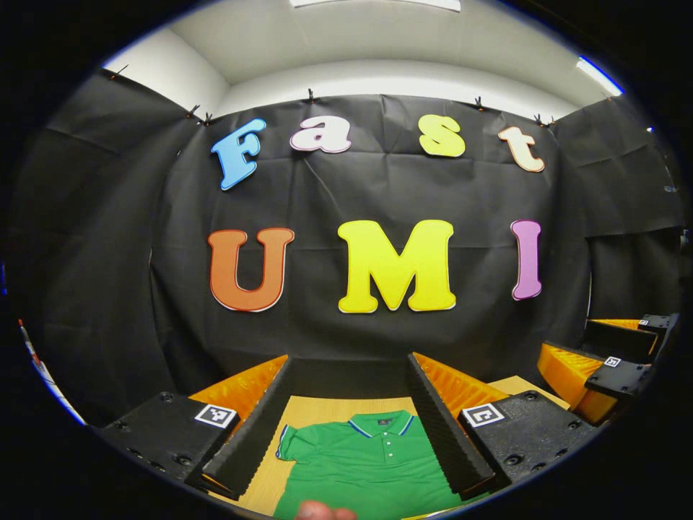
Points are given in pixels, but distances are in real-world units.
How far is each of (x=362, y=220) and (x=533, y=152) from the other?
2.887 feet

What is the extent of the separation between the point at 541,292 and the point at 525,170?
550 mm

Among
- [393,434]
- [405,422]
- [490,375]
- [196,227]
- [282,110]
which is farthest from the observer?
[282,110]

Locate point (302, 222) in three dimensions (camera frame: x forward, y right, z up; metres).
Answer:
(0.694, -0.137, 0.133)

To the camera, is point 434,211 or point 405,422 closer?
point 405,422

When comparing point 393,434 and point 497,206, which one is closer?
point 393,434

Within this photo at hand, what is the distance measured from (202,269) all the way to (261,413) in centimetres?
76.4

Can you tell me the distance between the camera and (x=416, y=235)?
0.63 m

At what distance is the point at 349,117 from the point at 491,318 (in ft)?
3.20

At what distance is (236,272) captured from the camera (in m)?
0.68

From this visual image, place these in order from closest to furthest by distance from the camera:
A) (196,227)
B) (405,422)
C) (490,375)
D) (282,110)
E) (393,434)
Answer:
1. (393,434)
2. (405,422)
3. (490,375)
4. (196,227)
5. (282,110)

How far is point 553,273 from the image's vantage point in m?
0.57

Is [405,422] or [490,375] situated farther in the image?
[490,375]

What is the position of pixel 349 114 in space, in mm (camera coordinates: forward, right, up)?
(763, 3, 671)

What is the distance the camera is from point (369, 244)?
2.112 feet

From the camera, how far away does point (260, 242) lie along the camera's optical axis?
69.3 cm

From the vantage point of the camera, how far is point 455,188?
66.0 cm

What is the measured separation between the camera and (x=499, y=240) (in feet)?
2.03

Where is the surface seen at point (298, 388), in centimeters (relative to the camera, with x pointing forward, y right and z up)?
(60.1, -15.3, -44.8)

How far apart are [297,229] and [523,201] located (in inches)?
31.69

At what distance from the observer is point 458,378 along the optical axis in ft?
0.33

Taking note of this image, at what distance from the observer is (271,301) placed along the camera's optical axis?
0.65 metres

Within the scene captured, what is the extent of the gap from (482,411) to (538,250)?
816 millimetres
